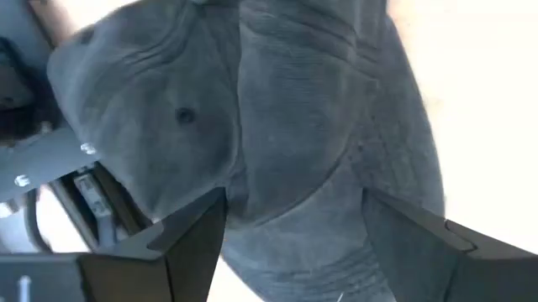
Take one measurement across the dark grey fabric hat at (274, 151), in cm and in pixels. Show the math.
True span ≈ 15.8 cm
Opposite edges: (97, 151), (436, 151)
Span in the image = 436 - 97 = 339 px
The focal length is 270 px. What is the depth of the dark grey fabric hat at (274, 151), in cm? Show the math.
Distance from the camera = focal length * true span / span in the image = 270 * 15.8 / 339 = 12.6 cm
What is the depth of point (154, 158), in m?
0.124
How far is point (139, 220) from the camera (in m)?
0.204
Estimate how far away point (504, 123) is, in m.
0.119
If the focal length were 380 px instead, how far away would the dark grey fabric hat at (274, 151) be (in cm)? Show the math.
Distance from the camera = focal length * true span / span in the image = 380 * 15.8 / 339 = 17.7 cm
